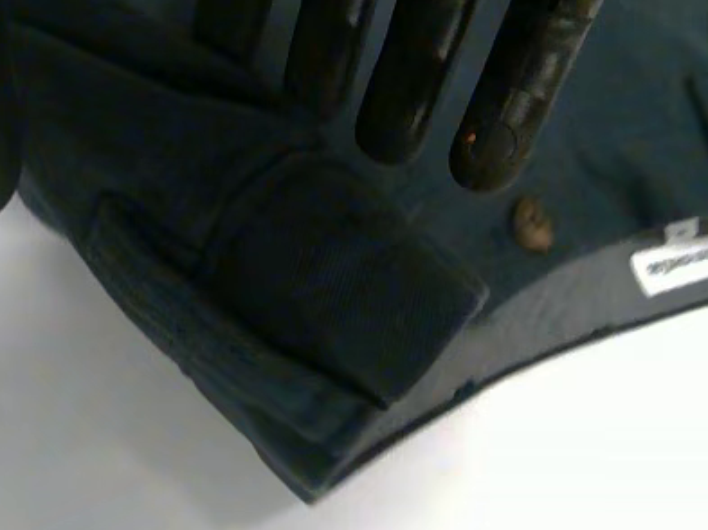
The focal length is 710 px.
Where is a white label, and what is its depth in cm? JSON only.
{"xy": [694, 262], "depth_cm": 27.1}
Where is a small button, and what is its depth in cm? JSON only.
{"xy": [525, 224], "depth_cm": 24.2}
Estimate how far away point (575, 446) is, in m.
0.23
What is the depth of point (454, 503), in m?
0.20
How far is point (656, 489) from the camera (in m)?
0.23
